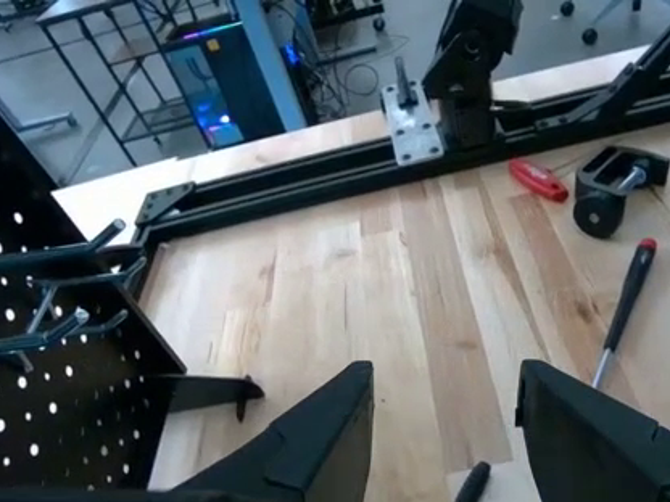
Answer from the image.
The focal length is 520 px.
the peg board at (4, 401) z-depth:
0.259 m
required lateral move for the peg board at (4, 401):
left
the peg board at (4, 401) up/down offset (gripper frame):
down by 0.084 m
